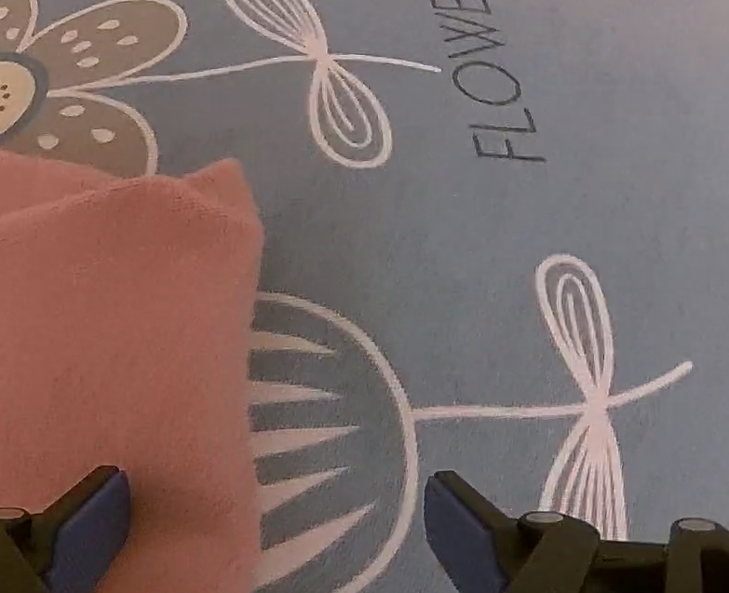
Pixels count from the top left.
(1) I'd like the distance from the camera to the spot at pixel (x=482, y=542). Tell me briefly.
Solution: Maybe 10.3cm.
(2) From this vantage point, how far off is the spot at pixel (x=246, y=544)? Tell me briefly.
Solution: 14.3cm or so.
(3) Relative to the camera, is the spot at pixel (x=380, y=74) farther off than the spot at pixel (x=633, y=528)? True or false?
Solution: True
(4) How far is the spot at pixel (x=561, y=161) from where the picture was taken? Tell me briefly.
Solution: Roughly 26.7cm.
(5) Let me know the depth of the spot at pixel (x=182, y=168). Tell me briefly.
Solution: Roughly 23.9cm.
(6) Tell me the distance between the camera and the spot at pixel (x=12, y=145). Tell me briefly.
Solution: 23.9cm or so.
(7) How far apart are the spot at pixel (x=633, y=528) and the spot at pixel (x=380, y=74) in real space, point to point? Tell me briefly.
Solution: Estimated: 19.7cm.
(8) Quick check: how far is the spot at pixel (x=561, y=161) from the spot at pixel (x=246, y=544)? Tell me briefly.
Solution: That's roughly 19.4cm.
